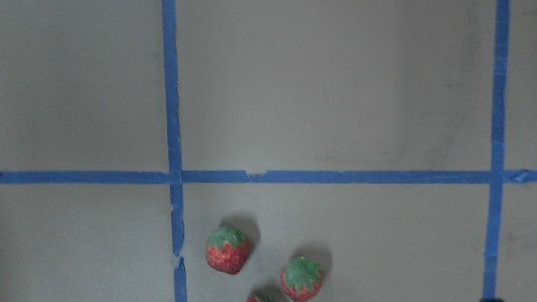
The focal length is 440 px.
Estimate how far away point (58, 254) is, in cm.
34.8
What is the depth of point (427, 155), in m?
0.332
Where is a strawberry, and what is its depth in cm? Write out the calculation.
Location: (227, 246)
Edge pixels: (216, 270), (237, 230)
Size in the image = √((237 − 216)² + (270 − 230)²) = 45 px
Real size ≈ 3.2 cm
Depth = focal length × real size / size in the image = 440 × 3.2 / 45 = 31.3 cm
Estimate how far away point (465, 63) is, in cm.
32.2
